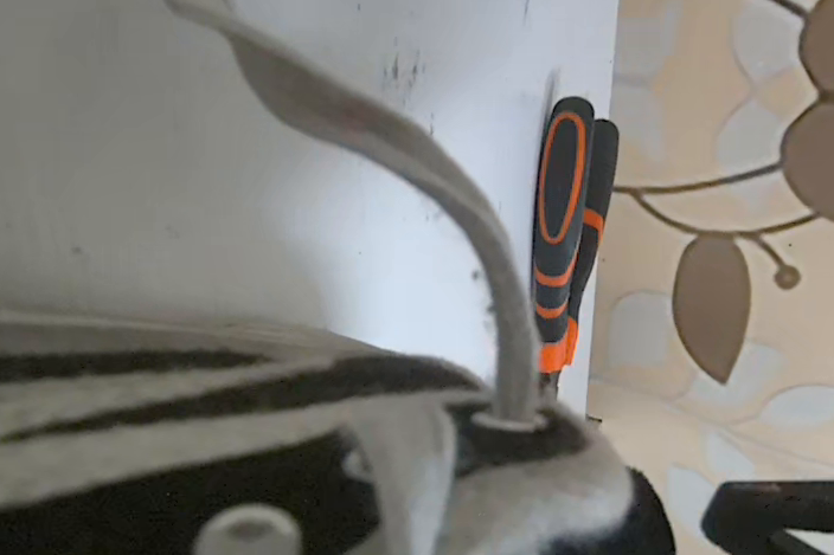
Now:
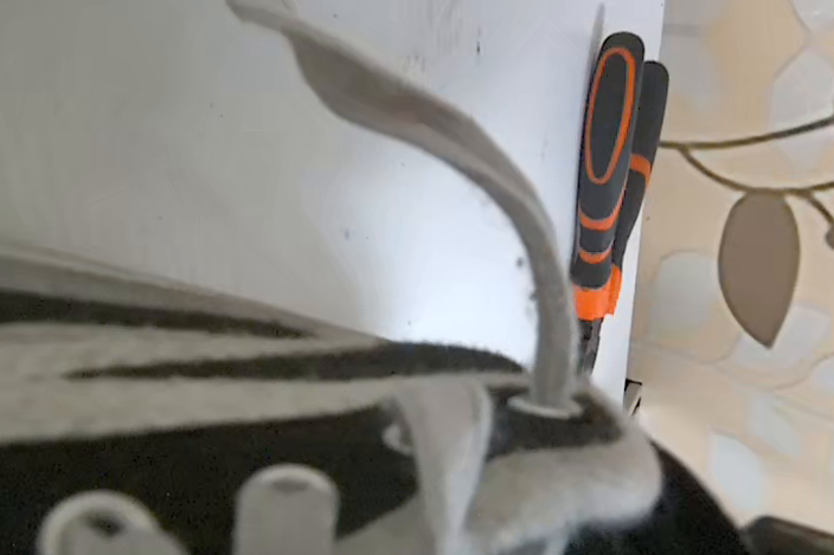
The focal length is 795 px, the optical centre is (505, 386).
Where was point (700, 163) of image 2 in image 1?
[653, 207]
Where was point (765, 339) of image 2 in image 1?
[720, 375]
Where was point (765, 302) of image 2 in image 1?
[719, 340]
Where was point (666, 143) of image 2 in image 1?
[619, 189]
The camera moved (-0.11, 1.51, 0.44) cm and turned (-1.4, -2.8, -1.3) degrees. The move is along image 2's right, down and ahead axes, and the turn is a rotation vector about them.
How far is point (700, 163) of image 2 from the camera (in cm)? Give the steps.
Match in image 1: (653, 207)
Lens distortion: small, but non-square pixels can throw off triangulation
Depth ≈ 55.5 cm
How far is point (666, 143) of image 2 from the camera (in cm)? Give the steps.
Match in image 1: (619, 189)
Lens distortion: small, but non-square pixels can throw off triangulation
Depth ≈ 55.7 cm
